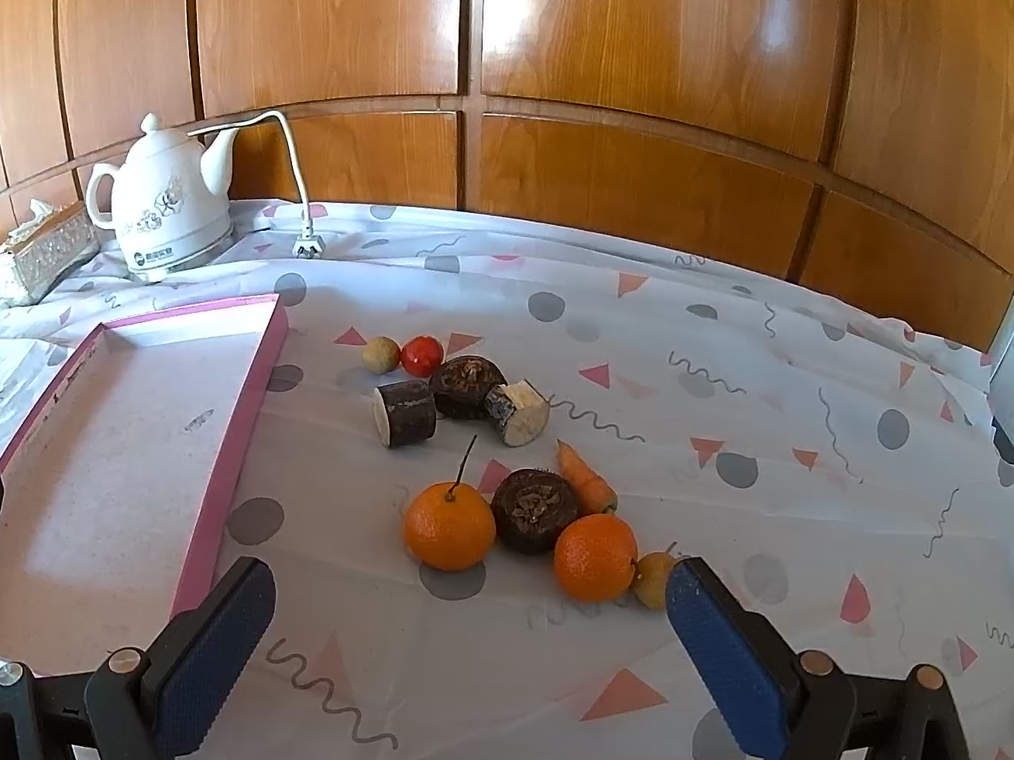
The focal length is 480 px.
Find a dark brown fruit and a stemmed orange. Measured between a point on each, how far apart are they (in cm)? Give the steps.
Dark brown fruit: pixel (536, 510), depth ~ 21.7 cm
Stemmed orange: pixel (449, 525), depth ~ 19.8 cm
Gap across the image ~ 4.0 cm
Depth gap = 21.7 - 19.8 = 1.9 cm
Total distance = sqrt(gap across the image**2 + depth gap**2) = sqrt(4.0**2 + 1.9**2) = 4.4 cm
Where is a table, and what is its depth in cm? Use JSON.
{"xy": [829, 359], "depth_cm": 33.6}
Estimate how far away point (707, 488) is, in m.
0.25
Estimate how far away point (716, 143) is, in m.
0.38
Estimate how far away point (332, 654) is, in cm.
17.6
